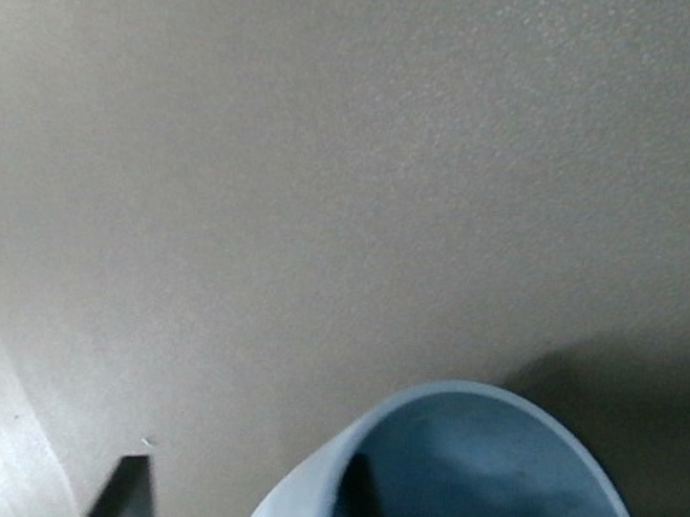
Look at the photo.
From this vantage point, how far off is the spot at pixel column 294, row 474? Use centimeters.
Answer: 17.8
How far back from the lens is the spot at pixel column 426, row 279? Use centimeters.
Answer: 18.4
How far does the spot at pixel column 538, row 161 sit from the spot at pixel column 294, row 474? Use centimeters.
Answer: 10.0
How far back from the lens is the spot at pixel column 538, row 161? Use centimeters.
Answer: 15.3
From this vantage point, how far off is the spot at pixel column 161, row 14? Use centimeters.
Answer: 22.5
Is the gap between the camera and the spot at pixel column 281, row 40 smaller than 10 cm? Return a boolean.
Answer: False
